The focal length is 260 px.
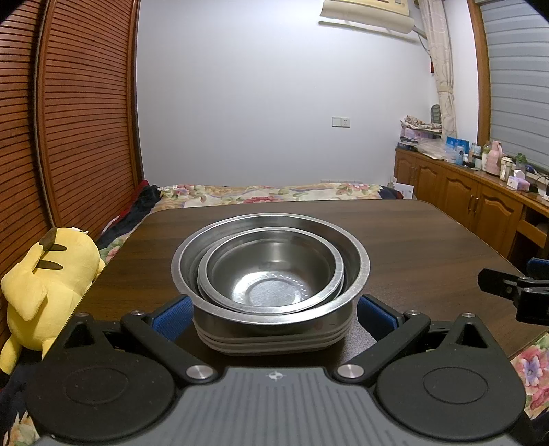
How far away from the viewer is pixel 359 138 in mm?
2193

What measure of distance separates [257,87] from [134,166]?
1302 millimetres

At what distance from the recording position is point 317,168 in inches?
90.72

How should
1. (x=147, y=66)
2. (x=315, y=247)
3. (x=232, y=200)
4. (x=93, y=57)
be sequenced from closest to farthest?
(x=315, y=247)
(x=93, y=57)
(x=232, y=200)
(x=147, y=66)

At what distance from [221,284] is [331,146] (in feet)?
7.313

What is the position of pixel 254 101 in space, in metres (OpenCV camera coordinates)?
(-0.195, -1.180, 1.986)

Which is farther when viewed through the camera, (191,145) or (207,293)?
(191,145)

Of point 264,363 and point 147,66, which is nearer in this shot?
point 264,363

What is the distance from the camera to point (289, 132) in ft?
7.016

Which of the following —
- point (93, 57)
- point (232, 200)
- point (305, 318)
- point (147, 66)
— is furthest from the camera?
point (147, 66)

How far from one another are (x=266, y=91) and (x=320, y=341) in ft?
7.289

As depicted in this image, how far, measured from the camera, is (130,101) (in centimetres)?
106.5

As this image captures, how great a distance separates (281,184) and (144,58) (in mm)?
1819

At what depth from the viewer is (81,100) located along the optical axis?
675mm

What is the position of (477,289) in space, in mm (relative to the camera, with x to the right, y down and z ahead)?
(278, 71, 270)

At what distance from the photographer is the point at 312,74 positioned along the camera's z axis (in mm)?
1908

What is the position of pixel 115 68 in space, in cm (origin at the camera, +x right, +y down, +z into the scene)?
(-79.9, -84.0, 86.2)

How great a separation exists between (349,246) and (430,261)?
0.187 m

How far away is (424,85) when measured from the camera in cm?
193.0

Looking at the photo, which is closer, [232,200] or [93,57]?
[93,57]

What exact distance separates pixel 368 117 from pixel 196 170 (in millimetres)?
1682

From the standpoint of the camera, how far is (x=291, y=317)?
6.43 inches

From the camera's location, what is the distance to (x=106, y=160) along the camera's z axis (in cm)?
94.7
